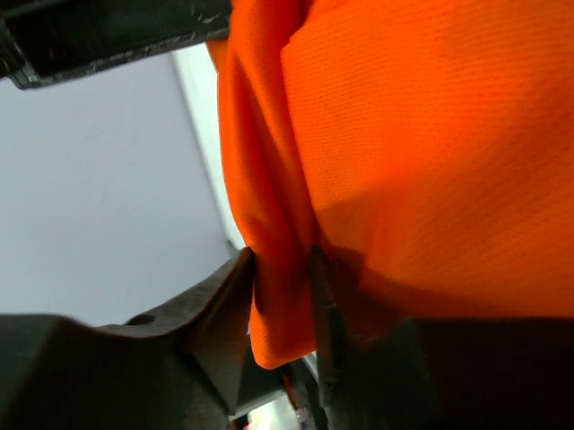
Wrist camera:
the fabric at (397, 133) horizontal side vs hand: right
